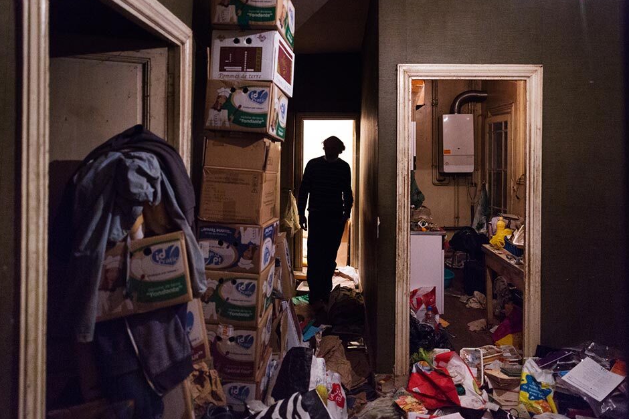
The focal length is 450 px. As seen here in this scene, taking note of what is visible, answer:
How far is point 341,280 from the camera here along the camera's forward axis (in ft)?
18.5

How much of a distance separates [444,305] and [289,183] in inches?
92.0

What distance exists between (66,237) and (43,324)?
0.33m

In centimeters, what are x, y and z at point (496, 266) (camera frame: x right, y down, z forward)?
(162, 51, 397)

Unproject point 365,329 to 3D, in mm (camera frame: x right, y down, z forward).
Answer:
(454, 1067, 3951)

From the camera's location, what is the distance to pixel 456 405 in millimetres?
2671

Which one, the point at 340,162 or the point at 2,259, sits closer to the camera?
the point at 2,259

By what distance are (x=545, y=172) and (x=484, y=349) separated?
4.32 ft

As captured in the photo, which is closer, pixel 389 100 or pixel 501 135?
pixel 389 100

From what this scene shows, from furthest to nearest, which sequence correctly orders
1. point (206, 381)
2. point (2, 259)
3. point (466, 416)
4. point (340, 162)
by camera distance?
1. point (340, 162)
2. point (466, 416)
3. point (206, 381)
4. point (2, 259)

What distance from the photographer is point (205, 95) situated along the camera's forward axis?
2.49 m

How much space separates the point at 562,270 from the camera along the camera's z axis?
9.56ft

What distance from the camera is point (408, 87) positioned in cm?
287

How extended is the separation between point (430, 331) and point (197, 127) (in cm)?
216

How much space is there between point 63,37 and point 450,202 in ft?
17.2

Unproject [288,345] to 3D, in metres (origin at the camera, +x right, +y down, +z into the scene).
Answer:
(-0.18, 0.95, 3.12)

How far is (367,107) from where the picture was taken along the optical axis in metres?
4.18

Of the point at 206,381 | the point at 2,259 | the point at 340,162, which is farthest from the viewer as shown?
the point at 340,162

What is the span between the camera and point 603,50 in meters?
2.87

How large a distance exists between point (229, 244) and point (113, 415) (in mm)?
978

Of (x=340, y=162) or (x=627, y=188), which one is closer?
(x=627, y=188)

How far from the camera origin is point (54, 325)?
1.57m

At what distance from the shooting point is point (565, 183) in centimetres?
290
